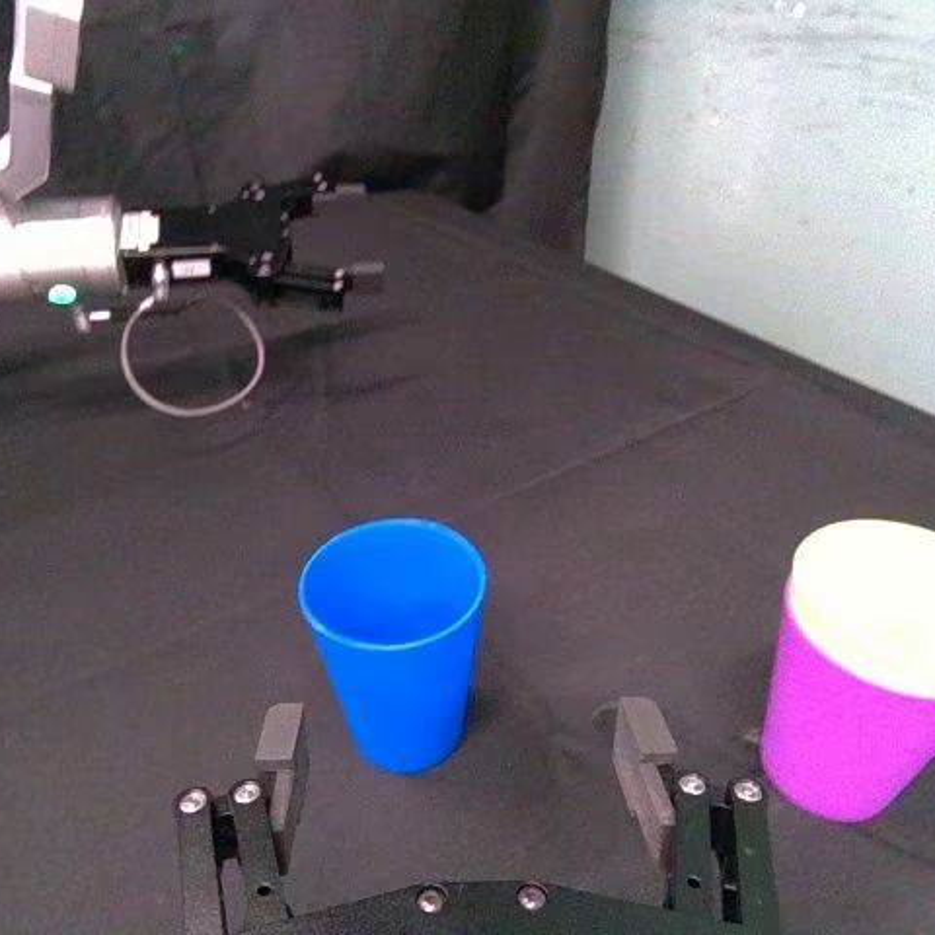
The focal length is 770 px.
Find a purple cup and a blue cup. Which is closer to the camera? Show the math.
Purple cup: at (879, 676), depth ≈ 21.6 cm
Blue cup: at (390, 593), depth ≈ 30.3 cm
Depths: 21.6 < 30.3
Closer to the camera: purple cup
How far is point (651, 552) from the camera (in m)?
0.389
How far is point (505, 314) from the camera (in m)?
0.631
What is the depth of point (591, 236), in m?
1.115
